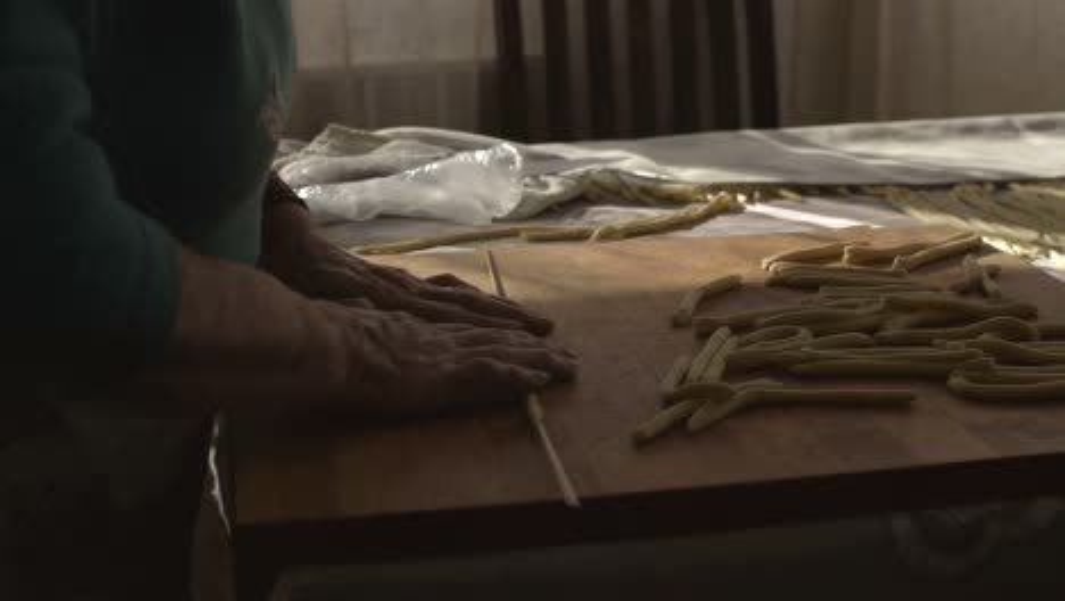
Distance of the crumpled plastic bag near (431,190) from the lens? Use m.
about 2.357m
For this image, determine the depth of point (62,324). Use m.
about 1.369m
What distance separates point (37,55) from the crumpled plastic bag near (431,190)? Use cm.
about 102.7cm
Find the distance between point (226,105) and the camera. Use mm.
about 1511mm
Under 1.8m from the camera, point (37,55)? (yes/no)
yes
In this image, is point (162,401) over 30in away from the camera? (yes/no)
yes
